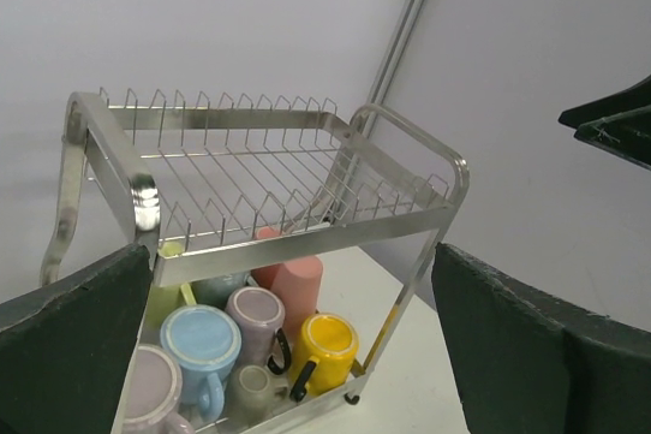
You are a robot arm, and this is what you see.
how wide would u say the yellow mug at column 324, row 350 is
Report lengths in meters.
0.081
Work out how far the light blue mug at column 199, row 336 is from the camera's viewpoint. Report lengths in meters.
0.590
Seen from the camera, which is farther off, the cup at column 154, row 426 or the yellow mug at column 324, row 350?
yellow mug
